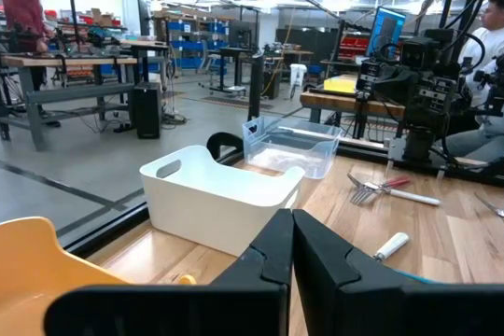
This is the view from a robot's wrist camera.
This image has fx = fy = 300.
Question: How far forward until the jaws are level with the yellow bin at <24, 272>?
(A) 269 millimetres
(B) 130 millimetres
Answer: (B) 130 millimetres

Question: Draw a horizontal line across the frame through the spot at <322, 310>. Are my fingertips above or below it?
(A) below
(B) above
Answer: (B) above

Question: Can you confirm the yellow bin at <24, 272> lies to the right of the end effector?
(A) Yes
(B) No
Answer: (B) No

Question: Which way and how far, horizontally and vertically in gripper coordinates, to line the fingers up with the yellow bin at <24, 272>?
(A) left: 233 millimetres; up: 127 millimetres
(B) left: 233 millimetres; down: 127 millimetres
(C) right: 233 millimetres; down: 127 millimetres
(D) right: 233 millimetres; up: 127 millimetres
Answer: (B) left: 233 millimetres; down: 127 millimetres

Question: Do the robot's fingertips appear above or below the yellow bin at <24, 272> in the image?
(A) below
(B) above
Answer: (B) above

